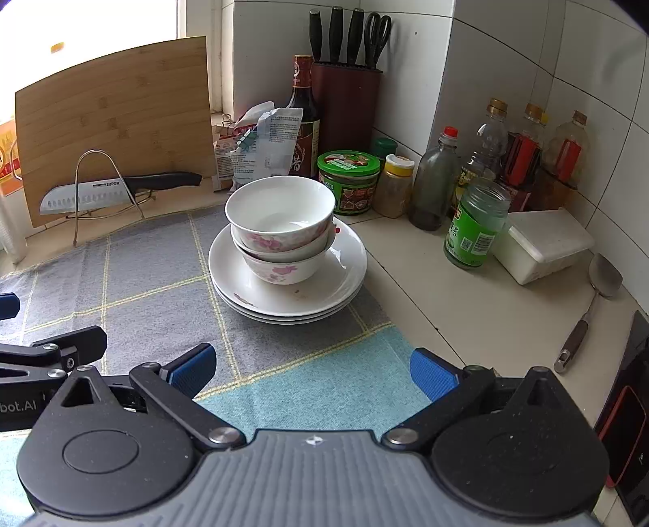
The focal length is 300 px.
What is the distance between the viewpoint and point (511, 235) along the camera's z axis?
1.261ft

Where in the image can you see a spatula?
(588, 308)

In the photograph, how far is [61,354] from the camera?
0.10 metres

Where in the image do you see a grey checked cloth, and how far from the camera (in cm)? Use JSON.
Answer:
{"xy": [142, 275], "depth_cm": 36.4}

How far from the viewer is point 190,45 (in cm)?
34.8

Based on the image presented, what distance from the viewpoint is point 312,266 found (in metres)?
0.31

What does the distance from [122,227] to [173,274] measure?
17.5 cm

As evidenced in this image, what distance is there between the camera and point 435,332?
1.098 feet

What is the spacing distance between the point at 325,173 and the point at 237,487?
461 mm

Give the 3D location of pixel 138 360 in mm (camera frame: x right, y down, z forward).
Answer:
(-188, 88, 277)

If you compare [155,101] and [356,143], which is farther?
[356,143]

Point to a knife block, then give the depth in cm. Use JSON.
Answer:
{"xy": [344, 109], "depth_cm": 47.6}

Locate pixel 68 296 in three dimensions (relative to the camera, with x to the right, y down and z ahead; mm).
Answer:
(-348, 26, 323)

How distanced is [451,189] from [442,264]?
12.0 centimetres

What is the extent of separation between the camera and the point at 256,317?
29.2cm

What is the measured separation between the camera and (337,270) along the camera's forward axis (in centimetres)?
35.7

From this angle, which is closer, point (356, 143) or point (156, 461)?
point (156, 461)

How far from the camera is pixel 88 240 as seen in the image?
40.7 cm

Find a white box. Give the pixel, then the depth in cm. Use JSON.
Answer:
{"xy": [544, 243], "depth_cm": 36.2}

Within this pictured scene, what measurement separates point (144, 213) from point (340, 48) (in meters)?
0.47

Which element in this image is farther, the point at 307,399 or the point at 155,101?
the point at 155,101
